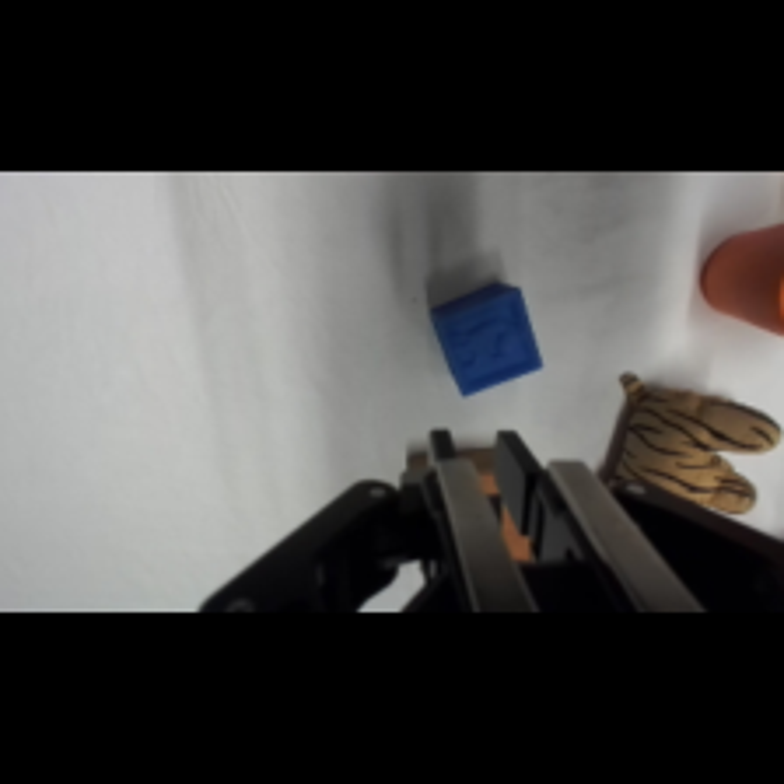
How far away from the viewer does the blue cube sit in inches?
Answer: 10.4
Does a 3 inches opening suffice to grasp the blue cube across its width? (Y/N)
Answer: Y
